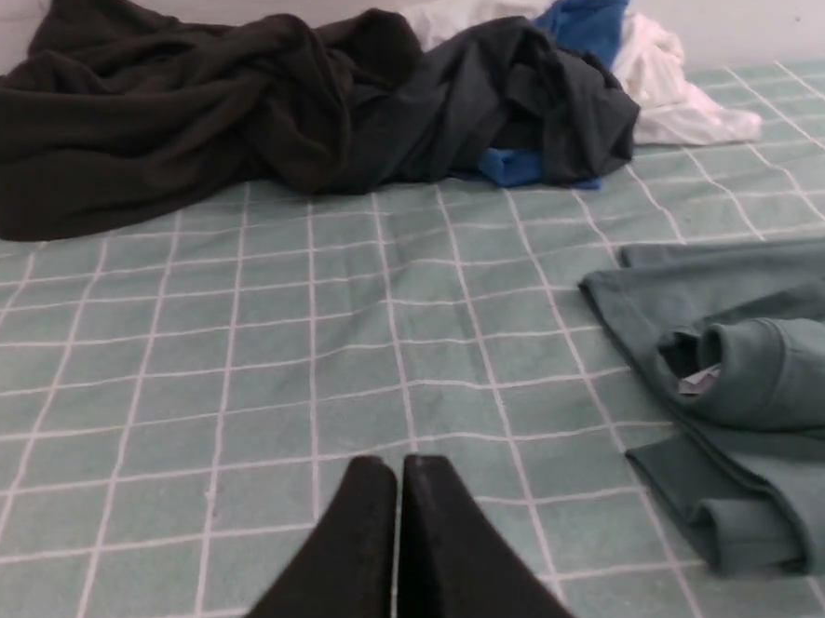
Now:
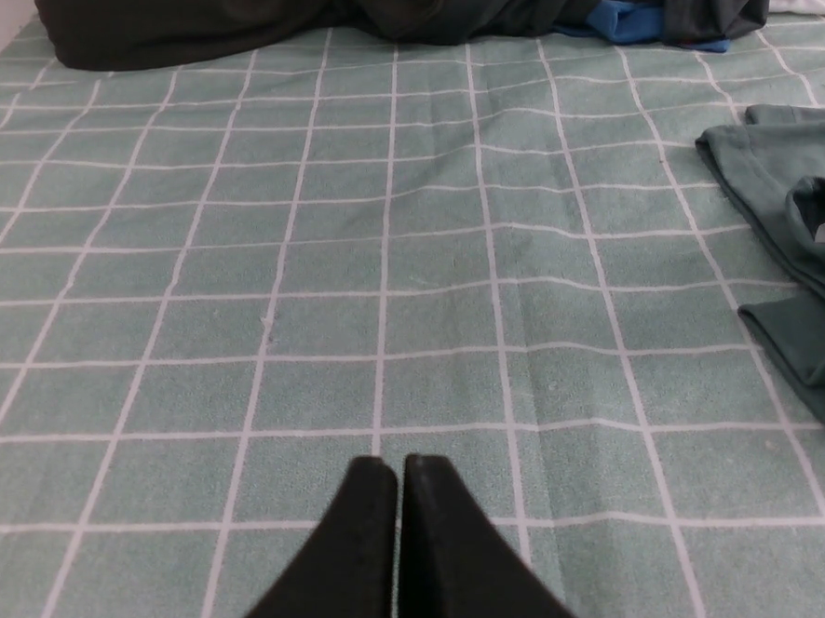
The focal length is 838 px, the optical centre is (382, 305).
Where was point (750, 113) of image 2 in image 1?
[624, 252]
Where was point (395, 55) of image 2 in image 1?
[309, 208]
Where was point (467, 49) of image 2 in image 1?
[374, 198]
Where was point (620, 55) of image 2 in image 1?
[508, 198]
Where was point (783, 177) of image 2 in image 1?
[655, 317]
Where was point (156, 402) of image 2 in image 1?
[112, 590]
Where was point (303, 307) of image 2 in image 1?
[242, 478]
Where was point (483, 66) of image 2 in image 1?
[389, 215]
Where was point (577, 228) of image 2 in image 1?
[482, 378]
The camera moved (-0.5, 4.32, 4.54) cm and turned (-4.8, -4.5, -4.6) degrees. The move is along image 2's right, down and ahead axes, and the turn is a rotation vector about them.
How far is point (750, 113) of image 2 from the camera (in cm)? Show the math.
Match in image 1: (624, 252)
Lens distortion: small
Corrected for the turn = (624, 252) rotated by (4.8, 4.5, 4.6) degrees = (706, 202)
Disparity in y = 202 - 113 = 89 px
Pixels from centre = 202 - 305 = -103 px
Depth = (focal length * move down - pixels from centre * move ahead) / disparity = (838 * 4.32 - (-103) * 4.54) / 89 = (3620.16 - (-467.62)) / 89 = 4087.78 / 89 = 45.9 cm
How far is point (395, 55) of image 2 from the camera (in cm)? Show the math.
Match in image 1: (309, 208)
Lens distortion: small
Corrected for the turn = (309, 208) rotated by (4.8, 4.5, 4.6) degrees = (385, 134)
Disparity in y = 134 - 55 = 79 px
Pixels from centre = 134 - 305 = -171 px
Depth = (focal length * move down - pixels from centre * move ahead) / disparity = (838 * 4.32 - (-171) * 4.54) / 79 = (3620.16 - (-776.34)) / 79 = 4396.5 / 79 = 55.7 cm
